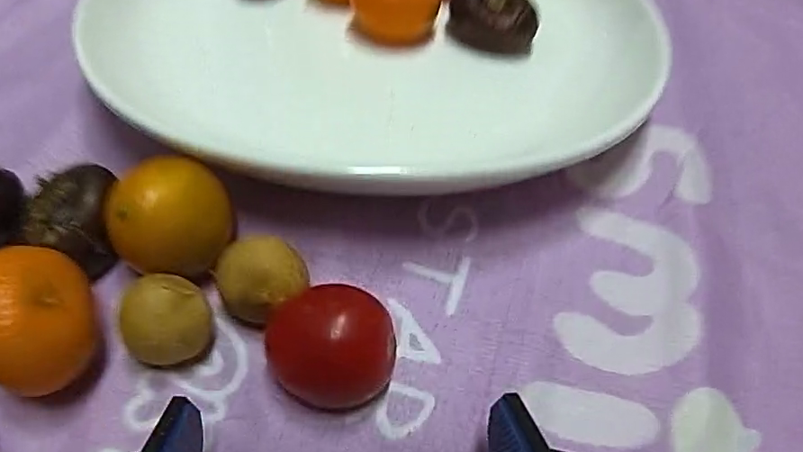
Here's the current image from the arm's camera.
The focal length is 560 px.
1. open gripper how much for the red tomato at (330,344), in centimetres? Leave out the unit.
3
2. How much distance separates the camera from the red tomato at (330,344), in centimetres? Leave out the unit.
13
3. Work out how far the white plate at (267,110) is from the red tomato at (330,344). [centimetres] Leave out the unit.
11
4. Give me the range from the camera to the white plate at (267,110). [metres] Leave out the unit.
0.20
